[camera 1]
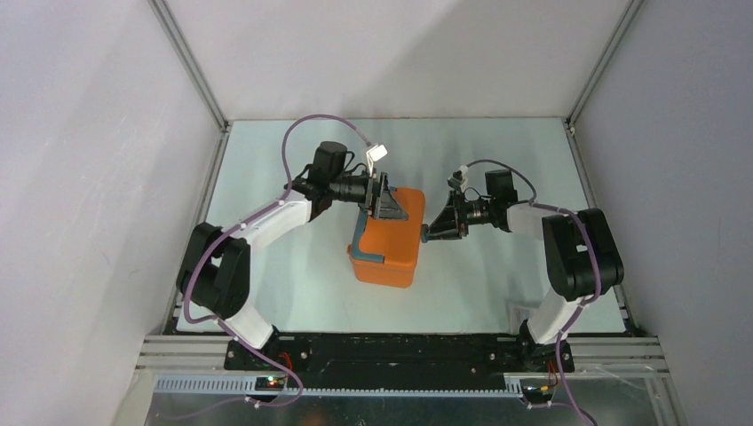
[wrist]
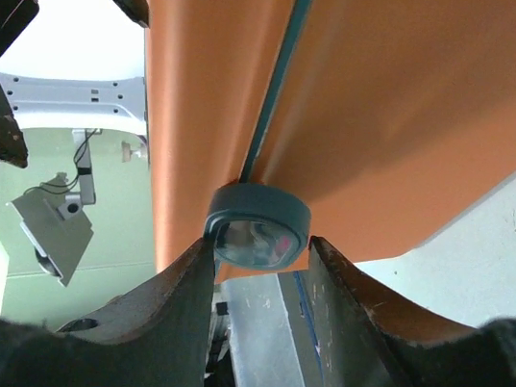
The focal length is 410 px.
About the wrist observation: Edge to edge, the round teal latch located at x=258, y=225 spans 1.3in.
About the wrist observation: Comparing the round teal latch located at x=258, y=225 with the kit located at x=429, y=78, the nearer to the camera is the kit.
